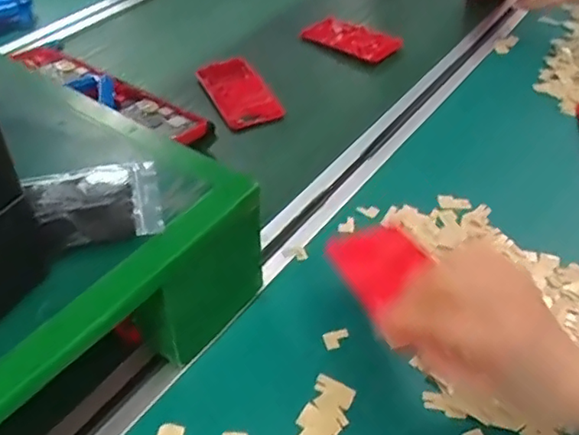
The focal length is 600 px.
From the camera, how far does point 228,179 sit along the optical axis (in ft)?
1.272

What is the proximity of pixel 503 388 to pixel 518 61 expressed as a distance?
510 millimetres

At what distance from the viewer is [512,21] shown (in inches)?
30.43

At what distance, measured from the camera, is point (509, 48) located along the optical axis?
28.58 inches

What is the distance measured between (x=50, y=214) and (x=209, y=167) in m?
0.103

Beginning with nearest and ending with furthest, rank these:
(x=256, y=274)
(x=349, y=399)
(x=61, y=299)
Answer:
(x=61, y=299) → (x=349, y=399) → (x=256, y=274)

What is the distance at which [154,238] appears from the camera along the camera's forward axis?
349 millimetres

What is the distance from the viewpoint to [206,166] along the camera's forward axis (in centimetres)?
39.5

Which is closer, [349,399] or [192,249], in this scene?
[192,249]

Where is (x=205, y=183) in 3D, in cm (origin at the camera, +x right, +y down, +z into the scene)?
(-5.4, -2.2, 38.1)

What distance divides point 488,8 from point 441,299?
664 mm

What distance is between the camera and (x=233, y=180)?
1.274 ft

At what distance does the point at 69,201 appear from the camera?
36.3 cm

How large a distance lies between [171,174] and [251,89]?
0.291m

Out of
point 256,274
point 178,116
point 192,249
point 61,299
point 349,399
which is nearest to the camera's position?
point 61,299

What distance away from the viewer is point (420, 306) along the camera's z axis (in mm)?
332

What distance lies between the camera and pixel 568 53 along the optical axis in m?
0.715

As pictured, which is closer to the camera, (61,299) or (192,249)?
(61,299)

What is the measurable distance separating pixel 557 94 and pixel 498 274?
0.397 metres

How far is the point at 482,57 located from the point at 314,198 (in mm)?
343

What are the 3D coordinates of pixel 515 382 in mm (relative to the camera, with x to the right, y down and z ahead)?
(122, 89, 322)

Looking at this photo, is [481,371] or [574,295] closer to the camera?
[481,371]

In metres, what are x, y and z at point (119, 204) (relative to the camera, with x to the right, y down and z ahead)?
(-0.103, -0.008, 0.362)
